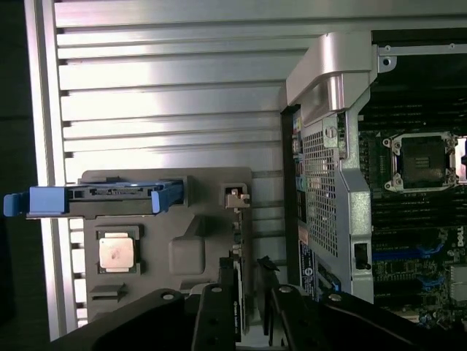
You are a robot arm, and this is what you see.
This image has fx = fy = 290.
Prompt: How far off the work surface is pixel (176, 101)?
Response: 0.0 inches.

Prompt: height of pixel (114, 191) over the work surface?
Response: 6.0 inches.

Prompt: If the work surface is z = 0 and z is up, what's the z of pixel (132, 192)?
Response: 6.0 inches.

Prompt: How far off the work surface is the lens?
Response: 14.8 inches.

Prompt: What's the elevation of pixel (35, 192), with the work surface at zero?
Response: 6.3 inches.

